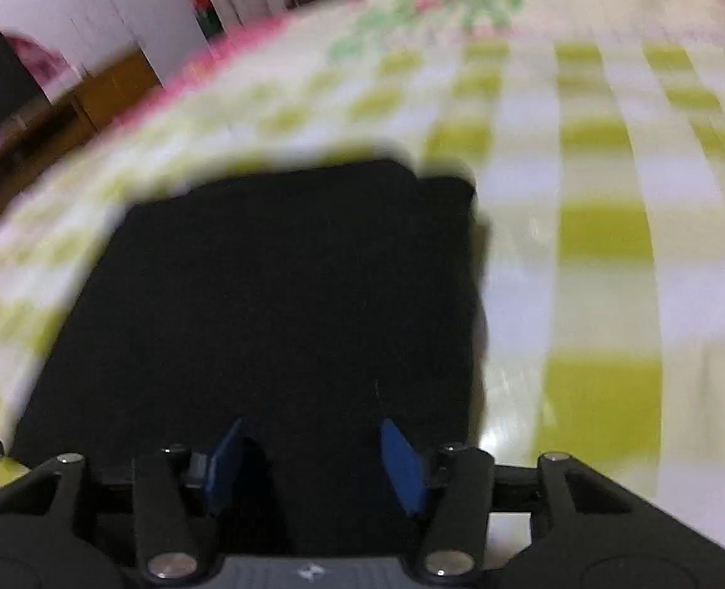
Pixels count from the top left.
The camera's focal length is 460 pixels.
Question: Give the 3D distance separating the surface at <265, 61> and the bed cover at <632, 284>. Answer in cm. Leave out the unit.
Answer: 84.5

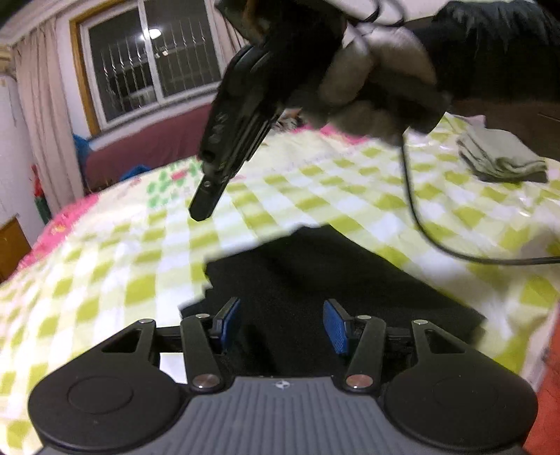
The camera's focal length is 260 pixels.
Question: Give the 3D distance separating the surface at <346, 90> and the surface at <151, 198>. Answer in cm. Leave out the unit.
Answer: 81.6

